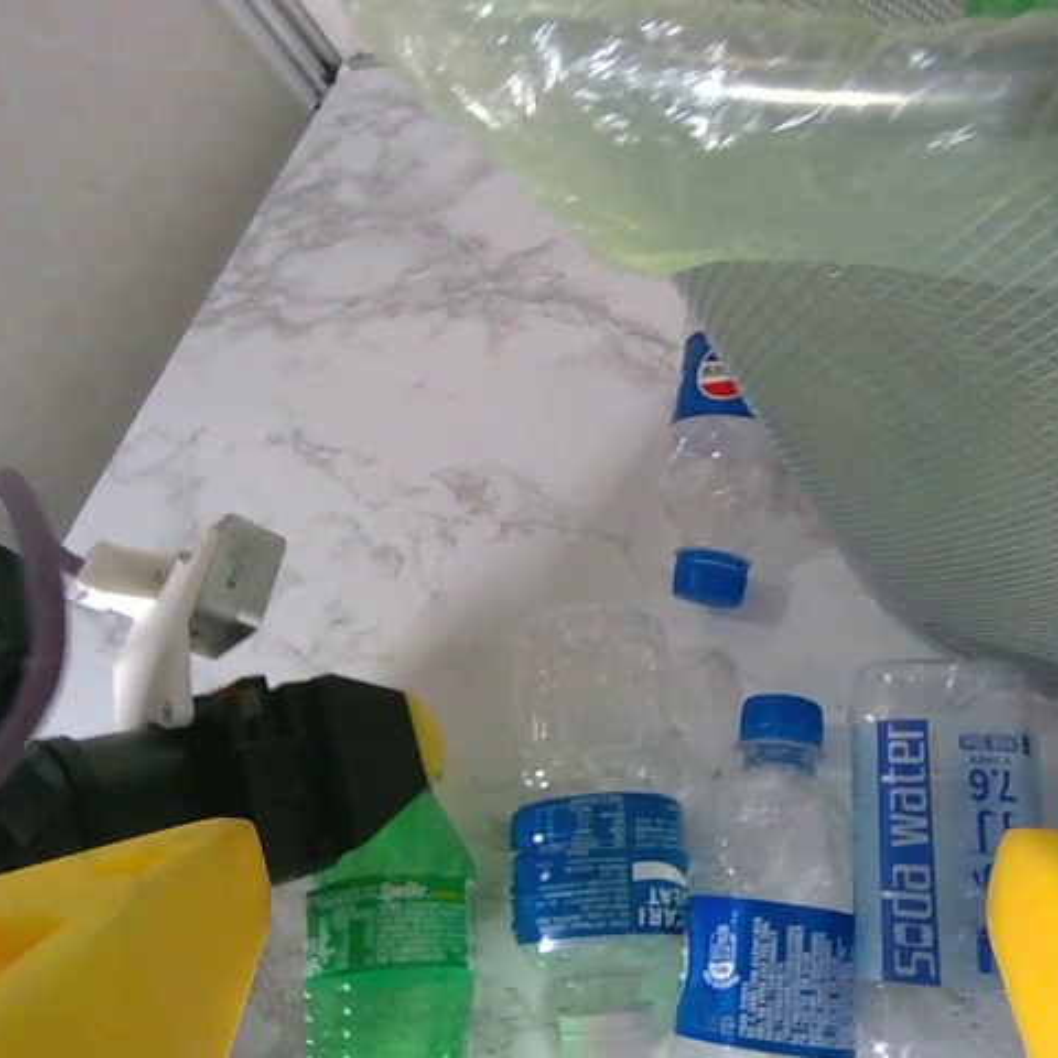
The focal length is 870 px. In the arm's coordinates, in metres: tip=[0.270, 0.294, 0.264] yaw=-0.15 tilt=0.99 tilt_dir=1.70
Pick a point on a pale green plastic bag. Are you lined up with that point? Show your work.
Pale green plastic bag: at (801, 102)
Spot straight below the gripper: (888, 961)
Gap right in the picture: about 0.033 m (as if seen from straight overhead; perspective puts the point's pixel left of the landing spot)
Gap up in the picture: about 0.065 m
Picture right, in the arm's axes = (cos(yaw), sin(yaw)) = (cos(-0.15), sin(-0.15)) = (0.989, -0.149)
Picture up, in the arm's axes = (-sin(yaw), cos(yaw)) = (0.149, 0.989)
Move = gap right * picture right + gap up * picture up = 0.033 * (0.989, -0.149) + 0.065 * (0.149, 0.989) = (0.042, 0.059) m
Target = tip + move = (0.270, 0.294) + (0.042, 0.059) = (0.312, 0.353) m
Length of the move = sqrt(0.042^2 + 0.059^2) = 0.072 m
Lined up (within 0.02 m)? 0.072 >= 0.02, so no
